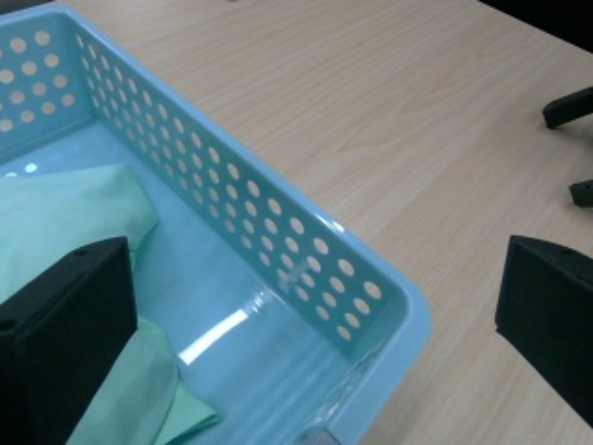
(1) Not the pixel distance, the real one: how far is the cloth at 37,223 from the spot at 28,260? A rough figure will do.
Solution: 2 centimeters
(2) Is the cloth at 37,223 less than 14 centimeters from the camera?
Solution: No
(3) does the basket wall at 262,230 exceed 46 centimeters in distance from the camera
Solution: No
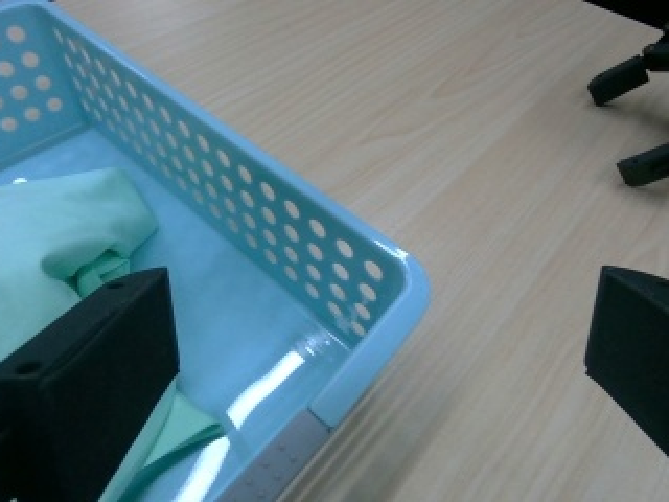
(4) Not the pixel distance, the real one: how far is the spot at 210,137 from the cloth at 7,252? A rough figure will do.
Solution: 9 centimeters
(5) Is the bare tabletop at 488,178 less than 20 centimeters from the camera?
Solution: No
(6) does the cloth at 7,252 exceed 10 centimeters in distance from the camera
Solution: Yes
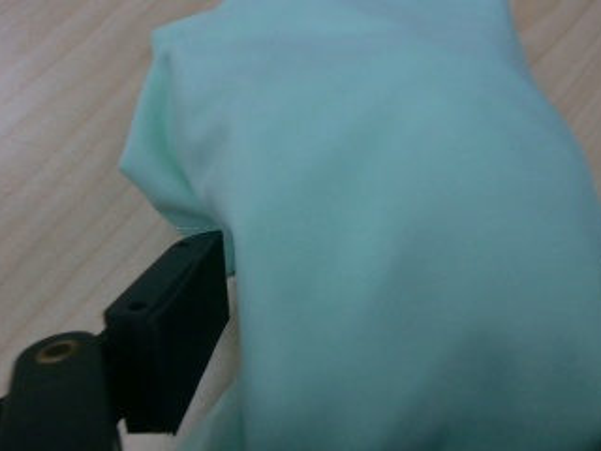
(7) Not the pixel distance, the real one: how far is the spot at 29,59 from the spot at 357,72? A rough figure will do.
Solution: 13 centimeters
(8) Is the spot at 123,25 less than 7 centimeters from the camera?
Solution: No
(9) does the bunched mint-green cloth at 387,245 exceed 3 centimeters in distance from the camera
Solution: Yes
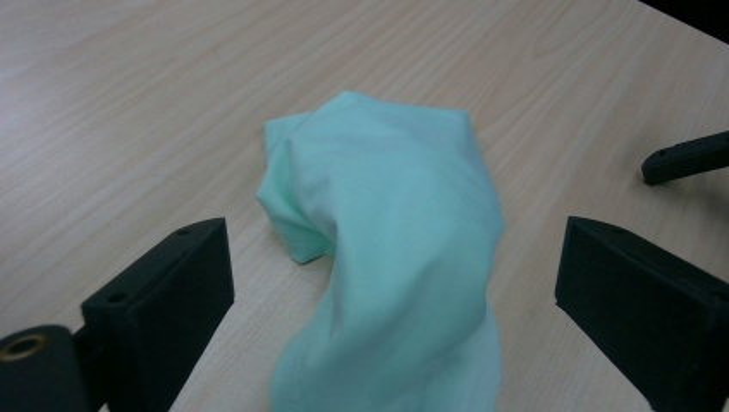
(10) Not the pixel distance, the real one: how far is the cloth at 387,225 from the spot at 189,33? A rough figure will do.
Solution: 21 centimeters
(11) Is the cloth at 387,225 less than 7 centimeters from the camera?
Solution: No
(12) does the spot at 241,249 exceed 8.6 centimeters in distance from the camera
Solution: Yes
